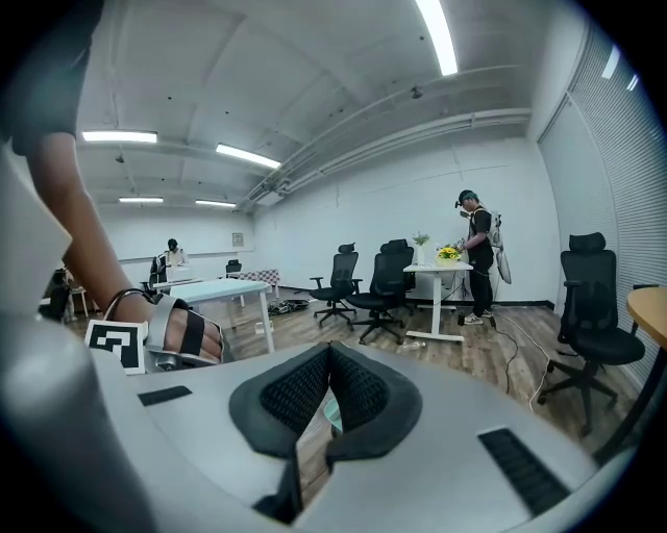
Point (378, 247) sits 2.8 meters from the camera.
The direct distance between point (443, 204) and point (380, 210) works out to 1.1 meters.
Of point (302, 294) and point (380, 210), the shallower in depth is point (380, 210).
